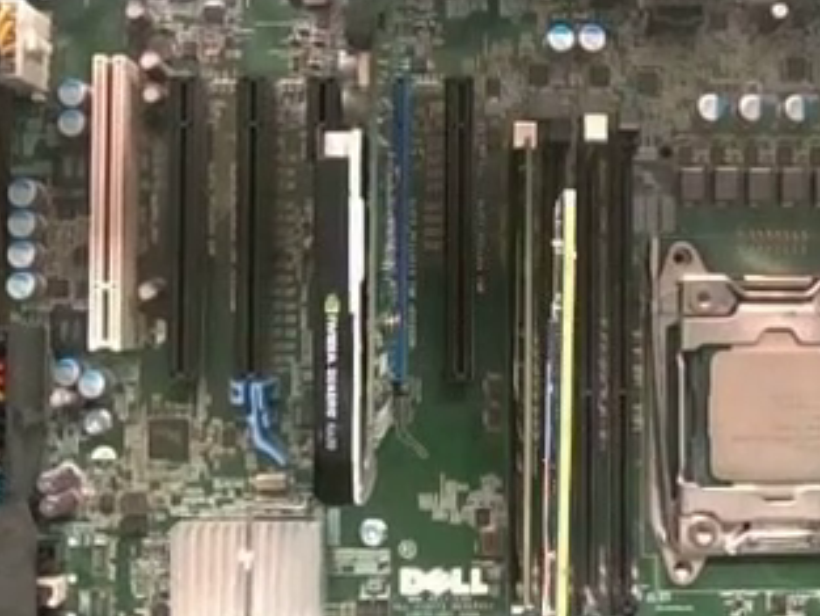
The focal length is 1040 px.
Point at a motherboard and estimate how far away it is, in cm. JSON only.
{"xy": [472, 287], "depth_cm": 31.0}
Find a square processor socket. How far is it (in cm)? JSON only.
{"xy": [782, 394], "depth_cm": 30.8}
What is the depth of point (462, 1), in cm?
31.7
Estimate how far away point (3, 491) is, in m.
0.283
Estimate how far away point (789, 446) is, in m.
0.308
